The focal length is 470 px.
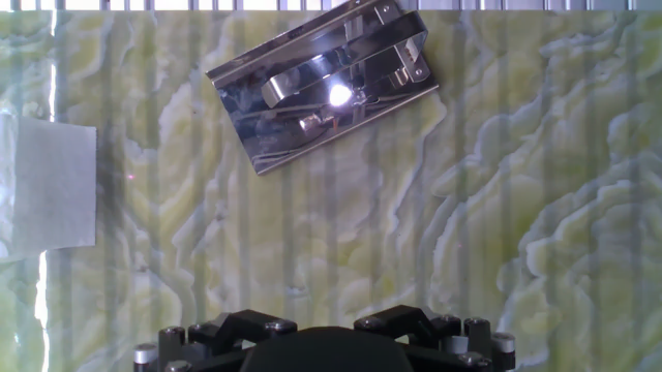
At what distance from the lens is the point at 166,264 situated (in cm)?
42.0

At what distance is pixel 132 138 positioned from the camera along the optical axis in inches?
16.52

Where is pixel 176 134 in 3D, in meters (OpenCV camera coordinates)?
(-0.142, -0.042, 0.420)

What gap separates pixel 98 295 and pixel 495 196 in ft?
1.206

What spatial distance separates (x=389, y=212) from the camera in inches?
16.68

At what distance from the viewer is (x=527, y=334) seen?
1.396ft

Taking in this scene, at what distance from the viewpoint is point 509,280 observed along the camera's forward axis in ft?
1.398

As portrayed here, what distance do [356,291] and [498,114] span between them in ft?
0.678

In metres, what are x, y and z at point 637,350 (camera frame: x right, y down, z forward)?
(0.277, 0.155, 0.427)

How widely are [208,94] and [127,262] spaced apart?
0.167m

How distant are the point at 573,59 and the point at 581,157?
0.090 metres

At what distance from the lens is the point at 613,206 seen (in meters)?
0.428

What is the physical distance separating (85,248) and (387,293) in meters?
0.273

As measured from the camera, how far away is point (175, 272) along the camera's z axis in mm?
420

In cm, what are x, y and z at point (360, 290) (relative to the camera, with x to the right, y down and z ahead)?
(2.4, 9.9, 42.3)

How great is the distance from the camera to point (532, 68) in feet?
1.402

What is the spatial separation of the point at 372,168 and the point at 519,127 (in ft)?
0.456

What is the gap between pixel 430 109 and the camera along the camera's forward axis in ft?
1.393
